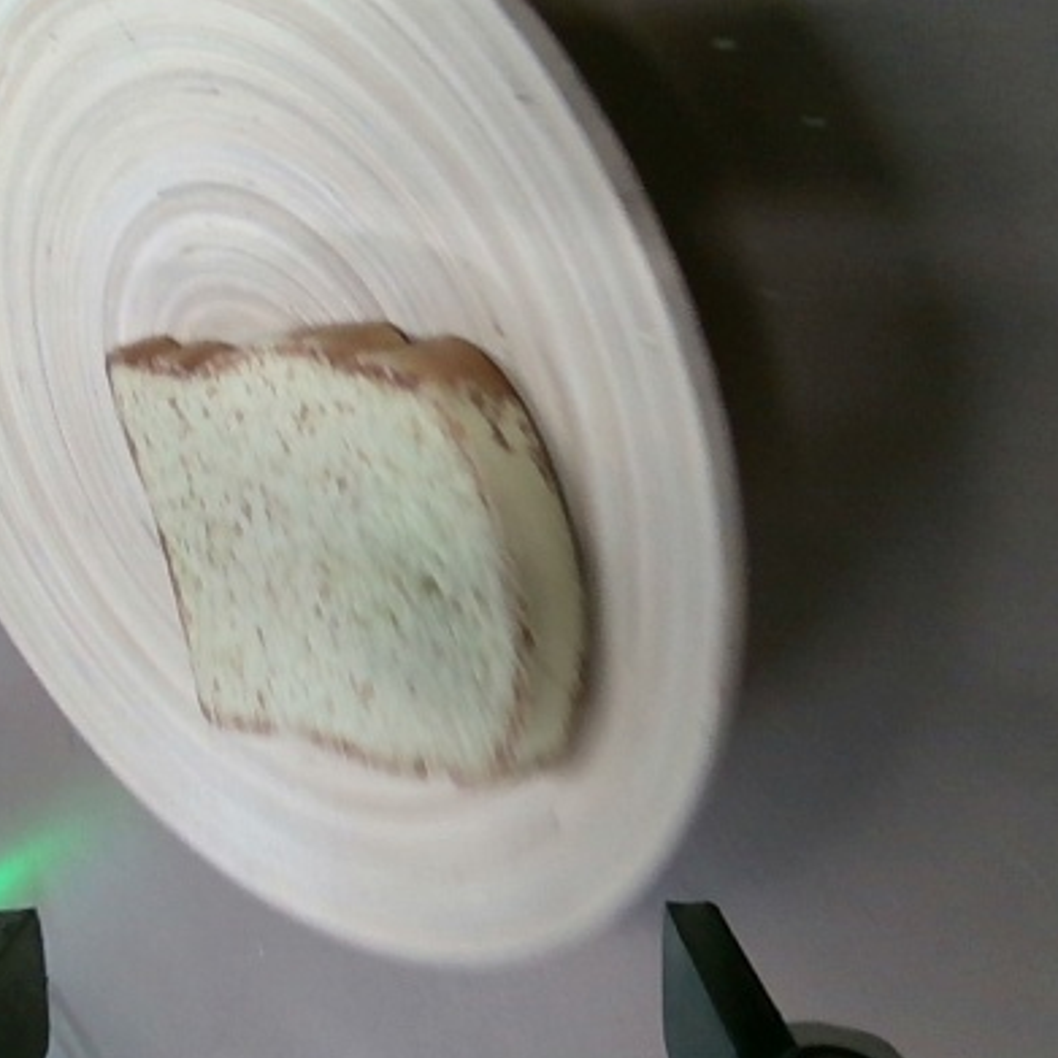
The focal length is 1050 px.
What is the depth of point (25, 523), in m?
0.362
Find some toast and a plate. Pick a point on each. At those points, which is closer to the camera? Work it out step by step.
Toast: at (366, 569), depth: about 24.8 cm
Plate: at (90, 161), depth: about 27.5 cm
Depths: 24.8 < 27.5
Closer to the camera: toast
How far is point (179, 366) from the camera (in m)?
0.270
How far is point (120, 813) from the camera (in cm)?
49.8
